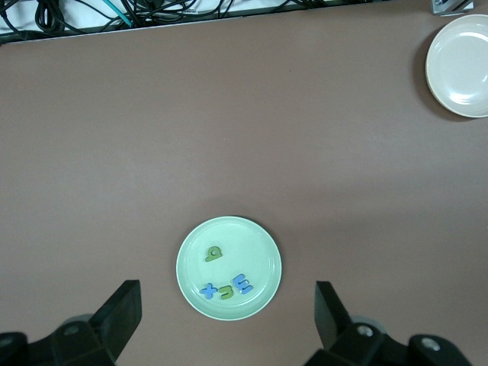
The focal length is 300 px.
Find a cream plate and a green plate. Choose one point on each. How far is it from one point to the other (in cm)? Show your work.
Cream plate: at (459, 64), depth ≈ 59.0 cm
Green plate: at (248, 244), depth ≈ 58.3 cm
Gap across the image ≈ 55.6 cm
Depth gap = 59.0 - 58.3 = 0.7 cm
Total distance = √(gap across the image² + depth gap²) = √(55.6² + 0.7²) = 55.6 cm
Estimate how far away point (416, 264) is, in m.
0.595
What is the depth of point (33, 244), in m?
0.579
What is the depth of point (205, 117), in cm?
58.7
